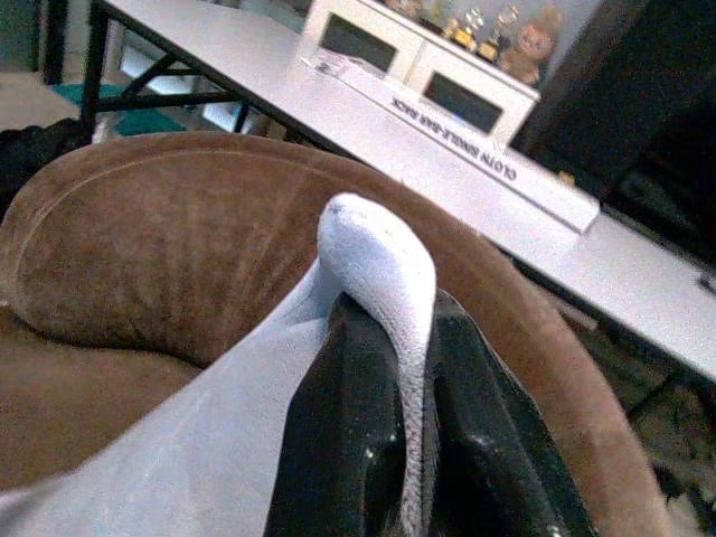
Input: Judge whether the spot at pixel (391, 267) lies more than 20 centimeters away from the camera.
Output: No
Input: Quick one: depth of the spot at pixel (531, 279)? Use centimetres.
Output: Roughly 68.3 centimeters
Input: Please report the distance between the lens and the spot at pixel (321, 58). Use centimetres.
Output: Roughly 108.6 centimeters
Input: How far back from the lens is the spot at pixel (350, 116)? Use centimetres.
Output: Roughly 89.9 centimeters
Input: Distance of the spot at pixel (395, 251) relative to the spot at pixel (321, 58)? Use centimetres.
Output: Roughly 112.6 centimeters
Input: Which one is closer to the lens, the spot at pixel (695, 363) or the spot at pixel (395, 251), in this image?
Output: The spot at pixel (395, 251)
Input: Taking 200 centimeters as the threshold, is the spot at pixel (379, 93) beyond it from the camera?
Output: No
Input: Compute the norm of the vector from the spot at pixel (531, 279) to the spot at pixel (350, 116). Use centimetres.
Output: Roughly 47.1 centimeters
